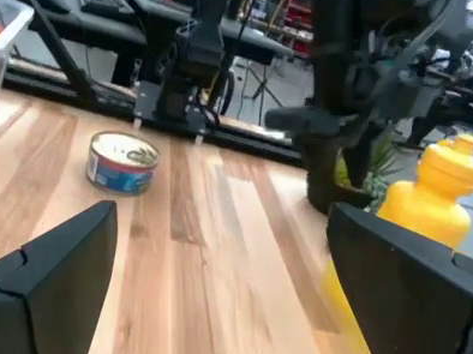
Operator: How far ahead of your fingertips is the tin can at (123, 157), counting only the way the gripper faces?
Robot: 12.8 inches
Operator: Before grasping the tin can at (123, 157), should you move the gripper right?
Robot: no
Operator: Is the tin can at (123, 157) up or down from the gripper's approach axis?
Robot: down
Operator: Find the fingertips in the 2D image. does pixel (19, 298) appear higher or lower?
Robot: lower
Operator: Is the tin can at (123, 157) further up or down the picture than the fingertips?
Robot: up
